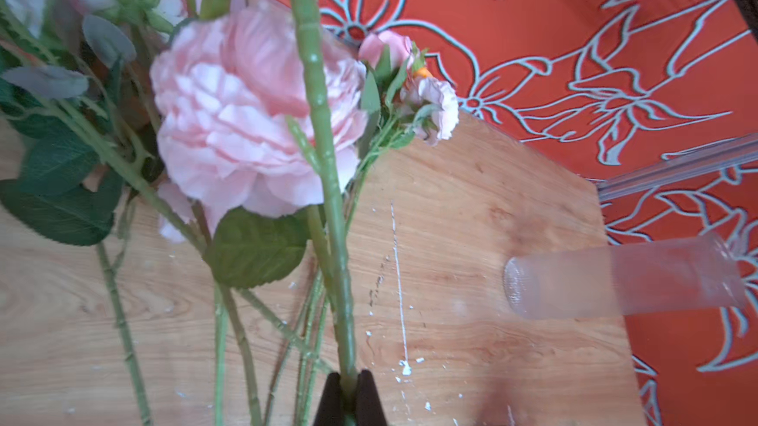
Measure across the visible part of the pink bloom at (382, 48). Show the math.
Physical span: about 5.7 cm
Edges: (360, 46), (412, 51)
Span in the image = sqrt((412 - 360)^2 + (51 - 46)^2) = 52 px
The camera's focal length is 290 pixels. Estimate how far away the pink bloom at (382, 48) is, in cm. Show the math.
Depth = focal length * physical span / span in the image = 290 * 5.7 / 52 = 31.8 cm
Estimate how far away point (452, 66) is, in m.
0.44
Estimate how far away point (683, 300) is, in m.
0.29
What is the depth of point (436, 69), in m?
0.44
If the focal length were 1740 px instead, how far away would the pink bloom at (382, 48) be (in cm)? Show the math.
Depth = focal length * physical span / span in the image = 1740 * 5.7 / 52 = 190.7 cm
